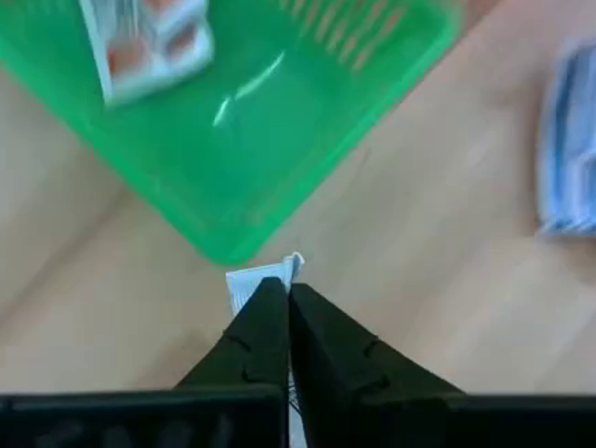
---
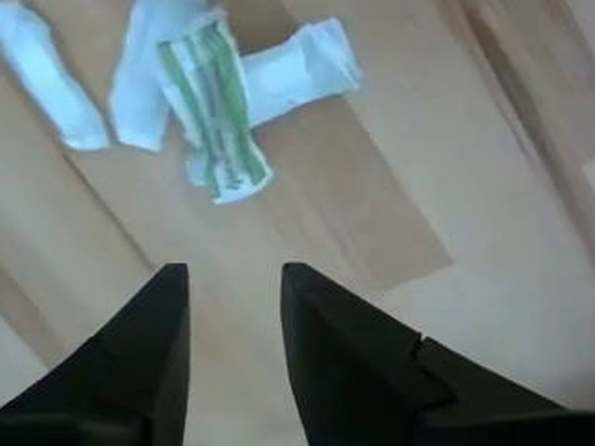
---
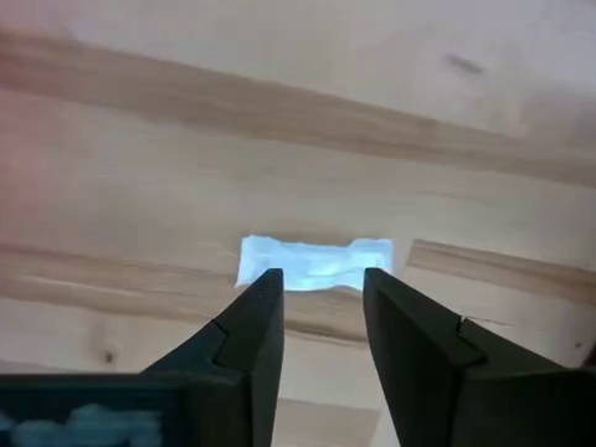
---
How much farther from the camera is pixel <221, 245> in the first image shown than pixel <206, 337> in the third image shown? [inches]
2.5 inches
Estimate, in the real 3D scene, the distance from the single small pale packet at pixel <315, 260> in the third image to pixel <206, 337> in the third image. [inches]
approximately 3.5 inches
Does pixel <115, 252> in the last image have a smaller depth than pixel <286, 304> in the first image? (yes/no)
no
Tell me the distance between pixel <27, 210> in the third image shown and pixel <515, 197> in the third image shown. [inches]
approximately 7.0 inches
